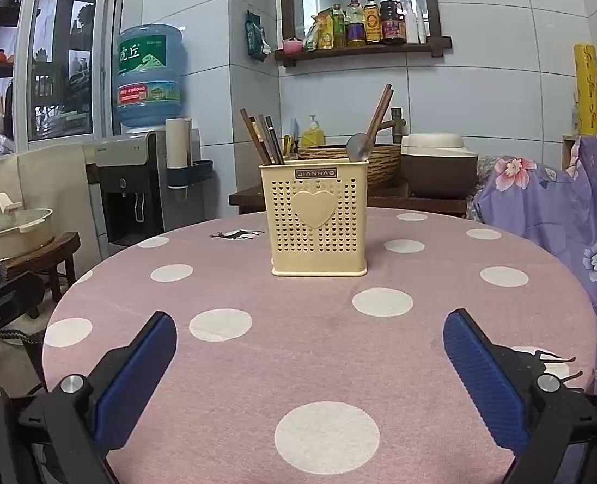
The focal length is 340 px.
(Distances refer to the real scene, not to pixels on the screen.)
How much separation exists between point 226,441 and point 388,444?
0.358 ft

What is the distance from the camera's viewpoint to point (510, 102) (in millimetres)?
1085

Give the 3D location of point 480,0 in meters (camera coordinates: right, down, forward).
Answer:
(0.763, -1.000, 0.974)

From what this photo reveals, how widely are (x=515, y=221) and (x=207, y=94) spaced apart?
1133mm

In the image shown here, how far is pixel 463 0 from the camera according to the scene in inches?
39.51

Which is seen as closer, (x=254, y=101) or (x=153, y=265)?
(x=153, y=265)

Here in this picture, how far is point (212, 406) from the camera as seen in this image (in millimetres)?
234

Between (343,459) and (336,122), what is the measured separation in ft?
4.587

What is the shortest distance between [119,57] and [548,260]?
1.392 m

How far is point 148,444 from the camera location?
189 mm

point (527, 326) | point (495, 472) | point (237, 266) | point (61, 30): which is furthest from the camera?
point (61, 30)

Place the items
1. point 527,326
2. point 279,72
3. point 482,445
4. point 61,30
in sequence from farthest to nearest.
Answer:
point 279,72 → point 61,30 → point 527,326 → point 482,445

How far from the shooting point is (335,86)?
135.1 centimetres

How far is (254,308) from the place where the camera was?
38.5cm

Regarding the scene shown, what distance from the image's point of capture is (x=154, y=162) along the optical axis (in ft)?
3.342

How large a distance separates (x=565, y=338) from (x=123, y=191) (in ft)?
4.138

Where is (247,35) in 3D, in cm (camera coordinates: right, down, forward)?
(-21.2, -81.4, 113.6)

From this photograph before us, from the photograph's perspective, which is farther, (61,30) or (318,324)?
(61,30)

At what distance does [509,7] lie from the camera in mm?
932

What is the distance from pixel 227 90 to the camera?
1117 millimetres

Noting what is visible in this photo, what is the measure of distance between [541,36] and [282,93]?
122.5cm

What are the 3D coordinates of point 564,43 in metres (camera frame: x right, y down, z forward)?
(1.120, -0.814, 0.882)

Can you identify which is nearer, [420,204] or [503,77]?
[420,204]
